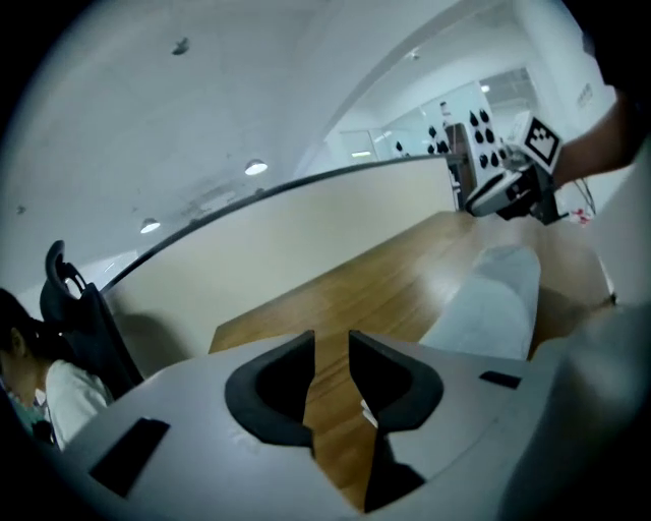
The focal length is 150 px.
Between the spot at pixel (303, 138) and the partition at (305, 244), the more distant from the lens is the spot at pixel (303, 138).
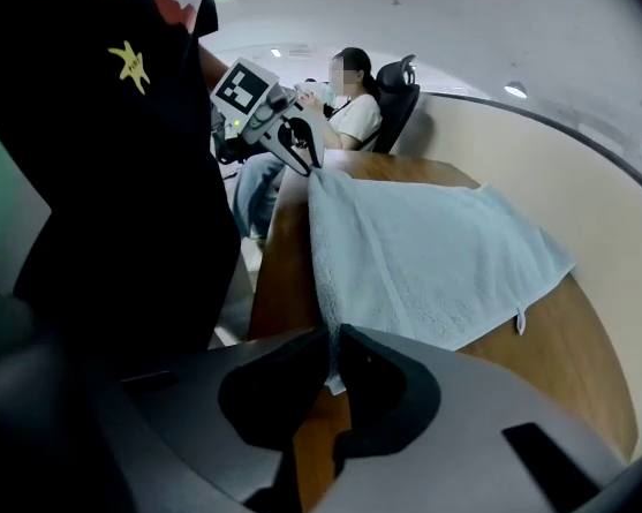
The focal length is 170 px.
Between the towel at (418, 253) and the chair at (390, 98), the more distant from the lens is the chair.
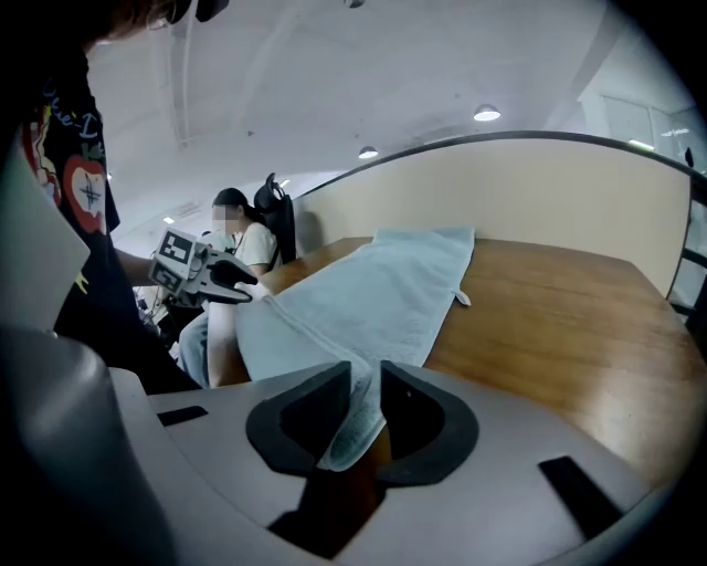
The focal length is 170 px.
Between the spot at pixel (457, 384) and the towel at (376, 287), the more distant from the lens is the towel at (376, 287).
